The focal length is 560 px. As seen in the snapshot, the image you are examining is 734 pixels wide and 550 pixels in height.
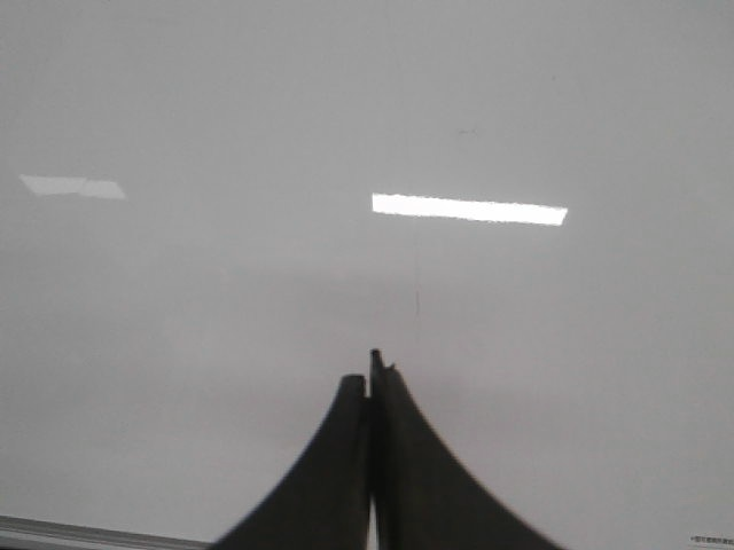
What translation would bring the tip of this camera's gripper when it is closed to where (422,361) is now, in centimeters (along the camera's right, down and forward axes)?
(2.9, 2.2, 18.9)

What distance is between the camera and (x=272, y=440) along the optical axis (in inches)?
12.49

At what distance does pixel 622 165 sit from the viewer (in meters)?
0.29

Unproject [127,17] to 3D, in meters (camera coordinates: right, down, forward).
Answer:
(-0.134, -0.139, 0.325)

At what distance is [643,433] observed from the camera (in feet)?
0.97

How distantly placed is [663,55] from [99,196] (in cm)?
31.5

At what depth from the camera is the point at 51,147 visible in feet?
1.08

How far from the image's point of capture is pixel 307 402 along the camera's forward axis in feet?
1.03

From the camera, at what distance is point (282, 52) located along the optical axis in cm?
31.5

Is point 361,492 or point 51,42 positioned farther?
point 51,42

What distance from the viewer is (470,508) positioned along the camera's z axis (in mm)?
68

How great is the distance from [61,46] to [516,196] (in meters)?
0.27

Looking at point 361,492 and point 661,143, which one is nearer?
point 361,492

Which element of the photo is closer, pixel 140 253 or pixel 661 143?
pixel 661 143

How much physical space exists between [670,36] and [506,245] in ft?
0.44

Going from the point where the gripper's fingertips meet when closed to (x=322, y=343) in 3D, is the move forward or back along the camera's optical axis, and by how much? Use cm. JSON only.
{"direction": "forward", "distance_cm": 19.6}

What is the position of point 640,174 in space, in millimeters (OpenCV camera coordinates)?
(143, -45, 294)

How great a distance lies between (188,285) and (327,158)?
0.11m

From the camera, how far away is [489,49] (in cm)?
30.2

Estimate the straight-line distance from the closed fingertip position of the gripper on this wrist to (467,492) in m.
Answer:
0.04

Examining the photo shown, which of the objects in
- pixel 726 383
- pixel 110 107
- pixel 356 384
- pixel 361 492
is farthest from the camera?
pixel 110 107

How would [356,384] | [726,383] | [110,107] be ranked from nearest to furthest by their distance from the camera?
[356,384] → [726,383] → [110,107]

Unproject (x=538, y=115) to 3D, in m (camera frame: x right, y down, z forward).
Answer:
(0.092, -0.077, 0.299)

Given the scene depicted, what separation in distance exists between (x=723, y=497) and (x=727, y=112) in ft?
0.65

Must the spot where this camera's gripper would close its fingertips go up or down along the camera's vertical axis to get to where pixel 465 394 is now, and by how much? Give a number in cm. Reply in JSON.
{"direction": "down", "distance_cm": 3.9}

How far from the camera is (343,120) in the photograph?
311mm

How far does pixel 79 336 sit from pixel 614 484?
304mm
